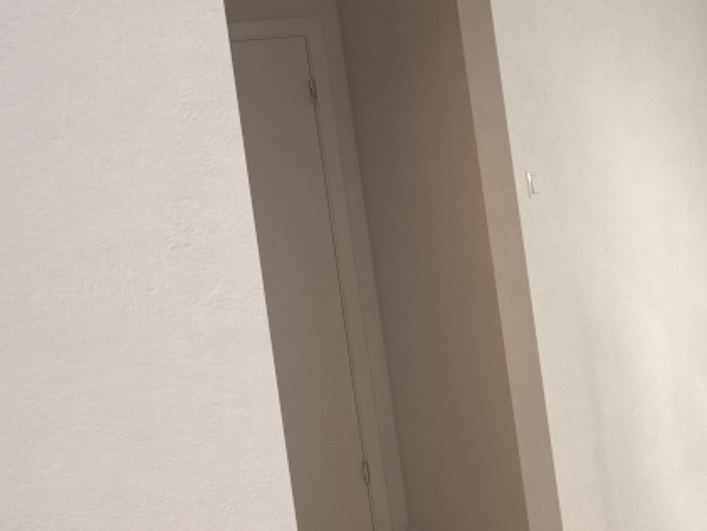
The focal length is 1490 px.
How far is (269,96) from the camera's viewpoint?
587cm

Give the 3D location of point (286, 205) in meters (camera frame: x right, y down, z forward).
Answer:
(-0.26, -0.23, 5.86)

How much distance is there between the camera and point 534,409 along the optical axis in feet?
14.4

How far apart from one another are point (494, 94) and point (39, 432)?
3390 millimetres

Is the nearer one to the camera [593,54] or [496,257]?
[496,257]

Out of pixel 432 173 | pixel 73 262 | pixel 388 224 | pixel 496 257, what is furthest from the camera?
pixel 388 224

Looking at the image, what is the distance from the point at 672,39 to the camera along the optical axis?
5.74 m

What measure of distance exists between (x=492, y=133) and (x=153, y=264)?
3.32m

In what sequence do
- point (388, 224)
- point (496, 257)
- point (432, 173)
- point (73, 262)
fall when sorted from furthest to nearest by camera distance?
point (388, 224)
point (432, 173)
point (496, 257)
point (73, 262)

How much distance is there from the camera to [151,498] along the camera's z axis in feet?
3.80

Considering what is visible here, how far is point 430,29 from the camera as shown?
4.75 metres

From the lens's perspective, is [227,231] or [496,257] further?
[496,257]

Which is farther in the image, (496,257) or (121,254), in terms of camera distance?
(496,257)

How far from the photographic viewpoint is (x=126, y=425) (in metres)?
1.16

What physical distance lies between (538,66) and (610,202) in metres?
0.62

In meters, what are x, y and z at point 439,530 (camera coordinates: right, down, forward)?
(0.31, 0.97, 5.44)

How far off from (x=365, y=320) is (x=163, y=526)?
474 cm

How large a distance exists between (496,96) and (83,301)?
3.35 meters

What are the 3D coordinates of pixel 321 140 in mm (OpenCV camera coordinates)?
(-121, -490, 5904)

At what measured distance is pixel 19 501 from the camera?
114 centimetres

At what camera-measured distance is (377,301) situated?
19.4 feet

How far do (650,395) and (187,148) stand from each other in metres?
4.10

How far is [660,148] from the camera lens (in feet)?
17.9
